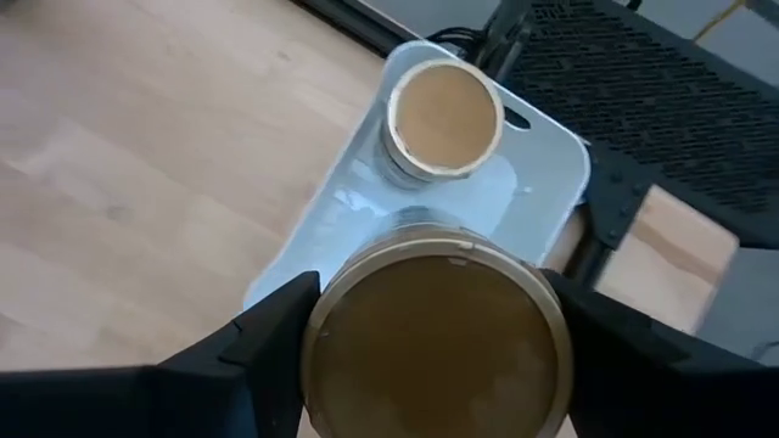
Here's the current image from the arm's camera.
Where along the depth axis is the tan metal lid at <436, 351>, counting from the camera?
approximately 3 inches
